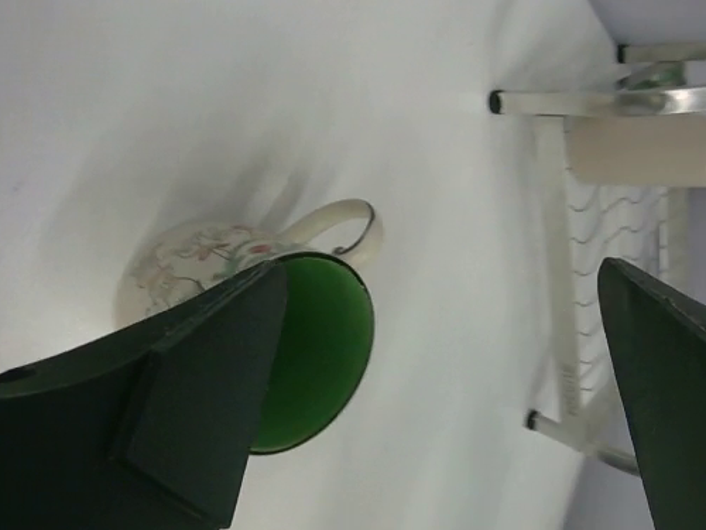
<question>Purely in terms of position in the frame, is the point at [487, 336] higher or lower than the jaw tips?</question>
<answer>Lower</answer>
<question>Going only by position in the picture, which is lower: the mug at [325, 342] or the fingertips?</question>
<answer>The mug at [325, 342]</answer>
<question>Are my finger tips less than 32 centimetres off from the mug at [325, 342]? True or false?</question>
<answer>True</answer>
